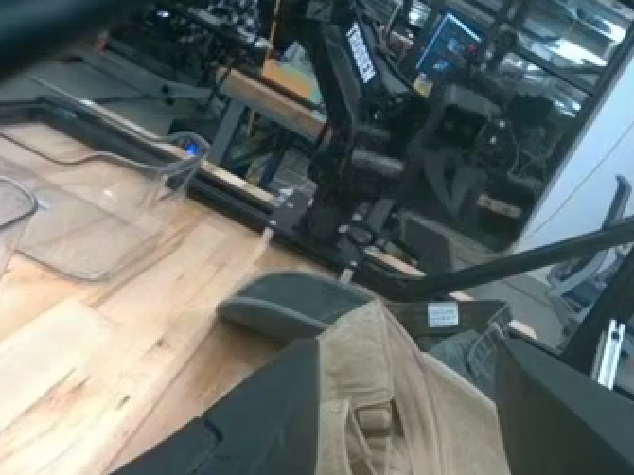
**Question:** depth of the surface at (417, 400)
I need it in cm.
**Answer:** Around 40.5 centimetres.

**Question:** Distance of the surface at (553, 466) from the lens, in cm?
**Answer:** Looks like 7.9 centimetres.

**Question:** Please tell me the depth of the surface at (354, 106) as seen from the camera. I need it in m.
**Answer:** Around 0.693 metres.

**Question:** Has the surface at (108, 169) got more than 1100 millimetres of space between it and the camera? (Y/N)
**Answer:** N

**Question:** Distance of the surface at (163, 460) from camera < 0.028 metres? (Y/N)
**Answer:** N

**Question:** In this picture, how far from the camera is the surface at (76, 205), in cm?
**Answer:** I'd estimate 60.0 centimetres.

